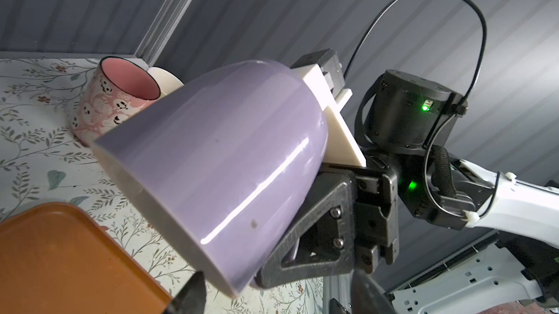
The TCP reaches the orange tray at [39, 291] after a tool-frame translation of 23.3 cm left, 14.1 cm down and 9.5 cm forward.
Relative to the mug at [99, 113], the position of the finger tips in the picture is lower.
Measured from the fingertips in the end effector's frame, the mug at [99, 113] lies 25.3 cm left, 3.2 cm down and 27.5 cm forward.
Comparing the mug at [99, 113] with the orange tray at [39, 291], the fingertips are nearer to the orange tray.
